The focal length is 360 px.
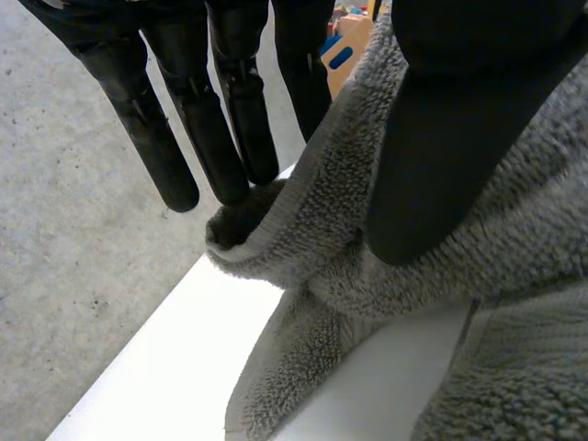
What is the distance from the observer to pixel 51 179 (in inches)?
22.70

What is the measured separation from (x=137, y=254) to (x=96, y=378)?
0.204 m

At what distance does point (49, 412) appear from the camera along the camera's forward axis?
0.465 metres

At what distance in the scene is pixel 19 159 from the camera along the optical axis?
0.556 m

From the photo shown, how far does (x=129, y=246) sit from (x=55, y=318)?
0.516ft

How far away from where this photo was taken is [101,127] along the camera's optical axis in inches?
26.46

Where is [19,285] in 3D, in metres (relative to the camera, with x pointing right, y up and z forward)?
(-0.381, -0.086, 0.495)

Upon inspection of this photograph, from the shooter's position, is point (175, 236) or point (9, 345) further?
point (175, 236)

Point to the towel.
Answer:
(304, 230)

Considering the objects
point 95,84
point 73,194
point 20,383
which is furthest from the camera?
point 95,84

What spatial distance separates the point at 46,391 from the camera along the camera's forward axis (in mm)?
471

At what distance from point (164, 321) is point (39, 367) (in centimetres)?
16.5

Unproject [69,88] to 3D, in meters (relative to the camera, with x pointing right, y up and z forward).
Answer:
(-0.415, 0.248, 0.657)

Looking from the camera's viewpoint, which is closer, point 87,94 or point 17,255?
point 17,255

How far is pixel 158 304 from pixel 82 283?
0.407 ft

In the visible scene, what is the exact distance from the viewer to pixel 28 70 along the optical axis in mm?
619

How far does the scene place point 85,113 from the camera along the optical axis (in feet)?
2.168

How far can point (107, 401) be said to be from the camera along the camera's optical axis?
421 mm
